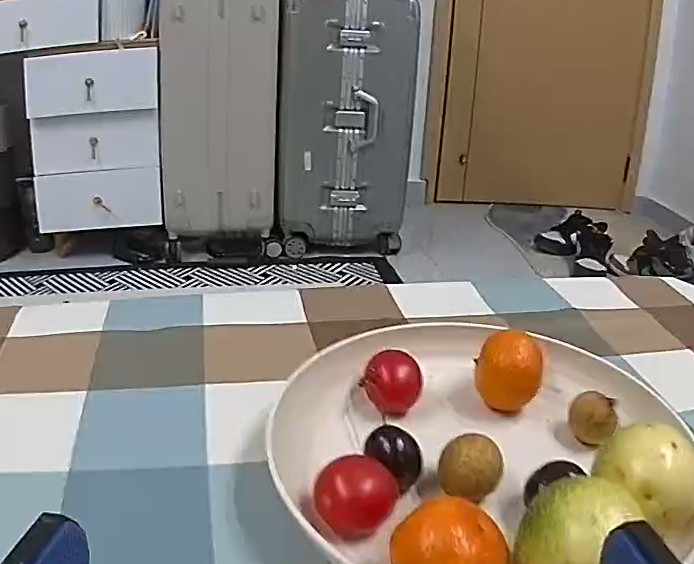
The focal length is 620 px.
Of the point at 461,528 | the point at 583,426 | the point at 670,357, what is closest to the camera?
the point at 461,528

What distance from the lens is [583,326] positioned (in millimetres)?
500

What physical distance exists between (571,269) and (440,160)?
802 mm

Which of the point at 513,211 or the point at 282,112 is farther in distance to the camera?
the point at 513,211

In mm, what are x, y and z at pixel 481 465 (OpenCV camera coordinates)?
(67, 90, 289)

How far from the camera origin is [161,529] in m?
0.277

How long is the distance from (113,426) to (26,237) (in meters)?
1.892

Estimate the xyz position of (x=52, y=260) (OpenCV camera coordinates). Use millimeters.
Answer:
(-988, -90, 1909)

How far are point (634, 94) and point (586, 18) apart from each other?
1.427ft

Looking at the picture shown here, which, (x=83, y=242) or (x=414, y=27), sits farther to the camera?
(x=83, y=242)

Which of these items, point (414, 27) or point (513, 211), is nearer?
point (414, 27)

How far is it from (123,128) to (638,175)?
2288mm

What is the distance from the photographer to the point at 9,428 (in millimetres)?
334

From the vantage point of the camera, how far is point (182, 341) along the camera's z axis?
0.442 m

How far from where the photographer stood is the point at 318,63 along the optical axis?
1701 mm

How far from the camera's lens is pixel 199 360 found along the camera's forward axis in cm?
42.1

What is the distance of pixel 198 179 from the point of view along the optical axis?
1.821 metres

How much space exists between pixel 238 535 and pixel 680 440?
22.3cm

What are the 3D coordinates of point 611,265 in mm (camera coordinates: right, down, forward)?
(927, -73, 2026)

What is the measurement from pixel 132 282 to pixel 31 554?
180.4cm

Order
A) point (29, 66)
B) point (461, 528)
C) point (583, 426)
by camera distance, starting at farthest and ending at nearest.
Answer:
point (29, 66) → point (583, 426) → point (461, 528)

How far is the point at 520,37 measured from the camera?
7.747 feet

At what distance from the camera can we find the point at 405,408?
362 mm
